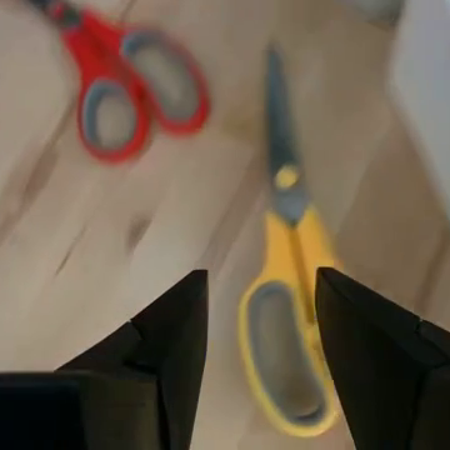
Compute the up-down displacement of the yellow-handled scissors at pixel column 281, row 328 from the gripper's pointing axis in the end effector's frame. Answer: 6.0 centimeters down
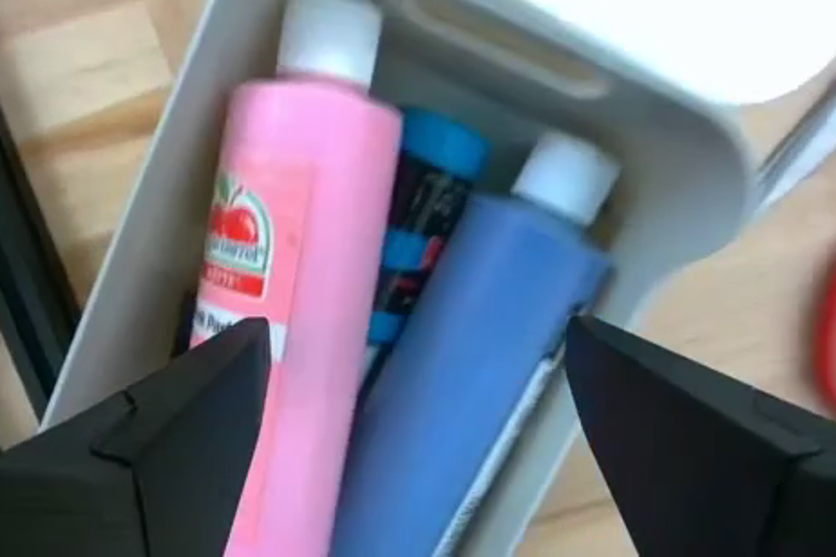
Compute the up-down displacement of the pink bottle at pixel column 292, row 252 from the gripper's pointing axis in the end effector's frame. Answer: 0.2 centimeters up
